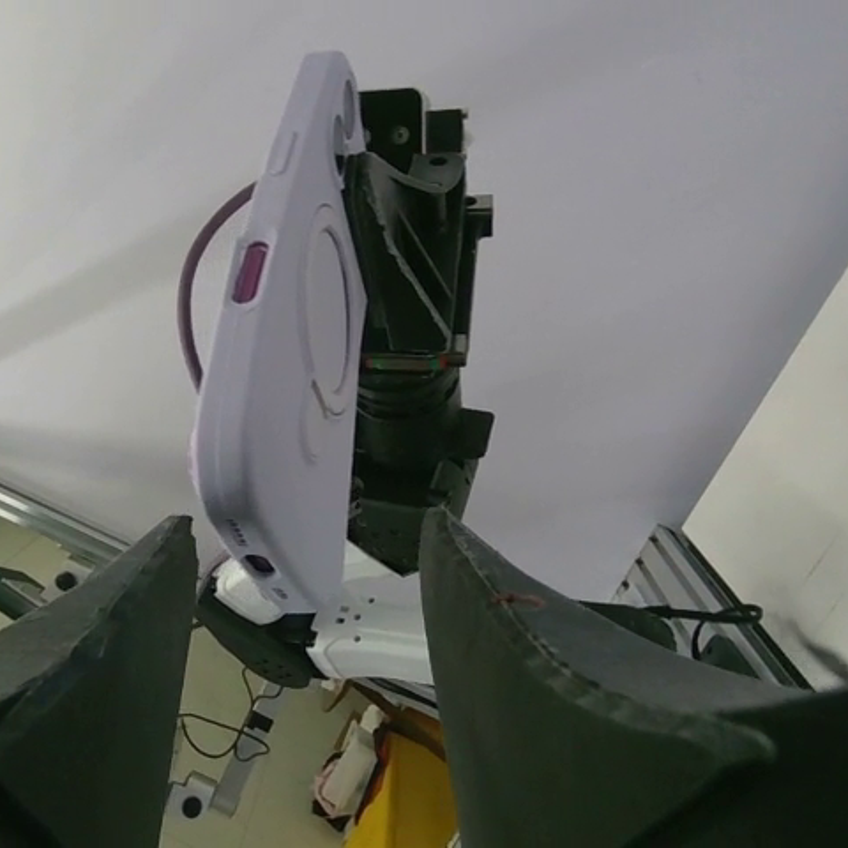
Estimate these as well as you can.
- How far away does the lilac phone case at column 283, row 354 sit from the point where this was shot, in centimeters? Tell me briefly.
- Estimated at 17 centimeters.
